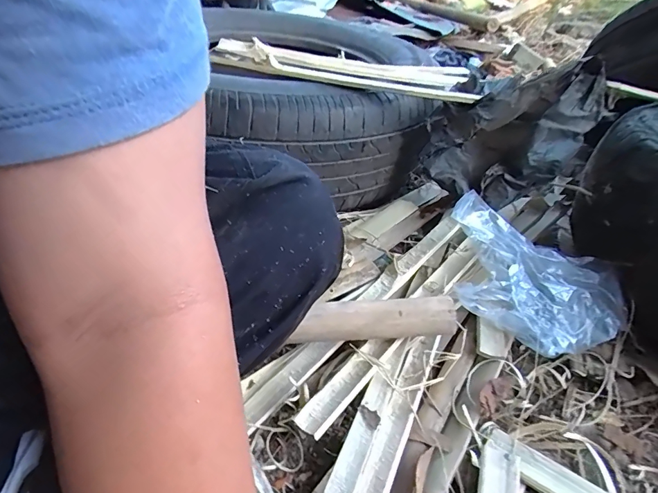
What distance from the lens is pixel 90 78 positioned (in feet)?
0.428

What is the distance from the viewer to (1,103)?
127mm

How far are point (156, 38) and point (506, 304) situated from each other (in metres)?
0.402

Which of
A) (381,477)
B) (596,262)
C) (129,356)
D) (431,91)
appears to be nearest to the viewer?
(129,356)

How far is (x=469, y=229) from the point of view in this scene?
1.476ft

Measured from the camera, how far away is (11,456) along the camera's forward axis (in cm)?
24.1

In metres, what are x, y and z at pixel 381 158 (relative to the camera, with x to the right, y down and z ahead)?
(0.074, -0.123, 0.564)

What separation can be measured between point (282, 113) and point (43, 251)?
0.378 meters

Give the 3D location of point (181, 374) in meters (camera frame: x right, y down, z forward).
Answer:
(-0.058, 0.050, 0.159)

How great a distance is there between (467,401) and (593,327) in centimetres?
16.2

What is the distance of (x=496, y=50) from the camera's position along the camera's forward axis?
58.77 inches

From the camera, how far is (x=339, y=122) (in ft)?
1.676

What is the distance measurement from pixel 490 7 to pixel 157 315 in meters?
2.611

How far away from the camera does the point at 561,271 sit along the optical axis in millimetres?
424

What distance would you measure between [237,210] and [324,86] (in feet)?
1.126

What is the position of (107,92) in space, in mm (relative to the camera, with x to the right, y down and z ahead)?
(-74, -51, 134)

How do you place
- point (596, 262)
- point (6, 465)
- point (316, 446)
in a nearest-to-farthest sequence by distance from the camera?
1. point (6, 465)
2. point (316, 446)
3. point (596, 262)

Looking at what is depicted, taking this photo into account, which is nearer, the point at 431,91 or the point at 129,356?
the point at 129,356

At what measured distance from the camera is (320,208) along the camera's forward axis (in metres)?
0.252

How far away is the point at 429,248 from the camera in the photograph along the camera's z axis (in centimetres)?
49.7

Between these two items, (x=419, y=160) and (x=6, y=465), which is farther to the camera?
(x=419, y=160)

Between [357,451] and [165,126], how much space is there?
271 mm
